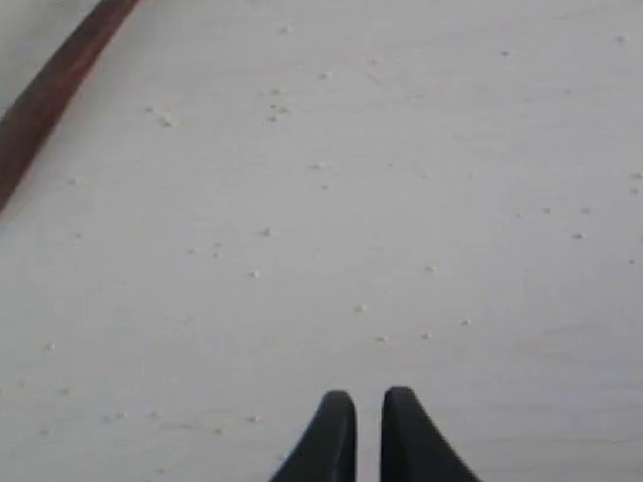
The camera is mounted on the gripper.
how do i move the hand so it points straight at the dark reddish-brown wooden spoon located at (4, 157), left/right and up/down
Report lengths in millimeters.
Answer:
115 millimeters left and 37 millimeters up
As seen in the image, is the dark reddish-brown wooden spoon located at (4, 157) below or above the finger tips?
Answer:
above
